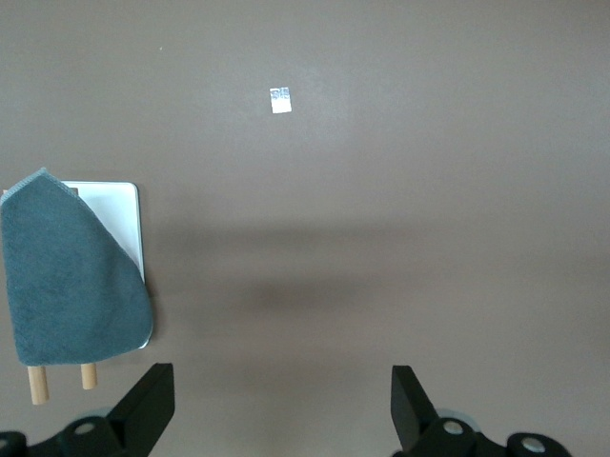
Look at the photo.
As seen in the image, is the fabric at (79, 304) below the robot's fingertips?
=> No
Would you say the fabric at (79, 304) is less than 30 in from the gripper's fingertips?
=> Yes
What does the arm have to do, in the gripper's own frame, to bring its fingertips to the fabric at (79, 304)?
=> Left 9.8 in, down 1.6 in and forward 9.7 in
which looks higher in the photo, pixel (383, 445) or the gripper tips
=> The gripper tips
